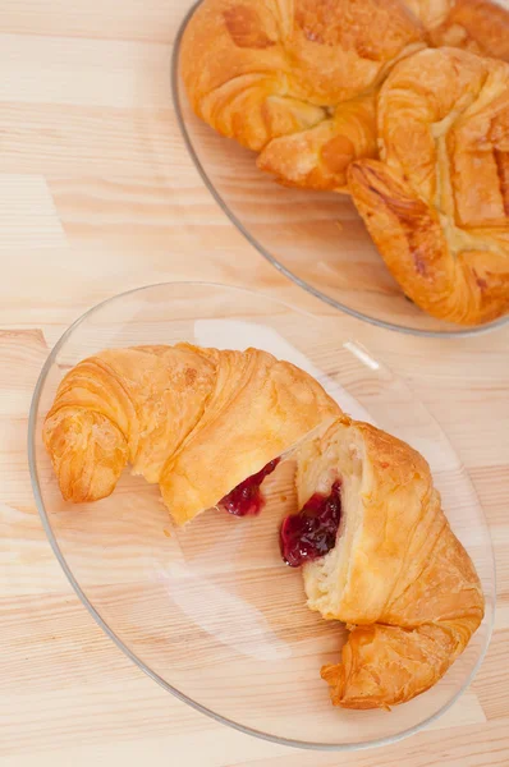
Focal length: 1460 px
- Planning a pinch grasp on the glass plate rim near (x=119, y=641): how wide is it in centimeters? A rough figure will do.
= 22
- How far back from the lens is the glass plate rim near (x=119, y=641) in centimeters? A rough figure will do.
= 62
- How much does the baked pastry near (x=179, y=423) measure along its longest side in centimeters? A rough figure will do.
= 13
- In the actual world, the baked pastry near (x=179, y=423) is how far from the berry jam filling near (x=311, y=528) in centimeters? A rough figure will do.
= 9
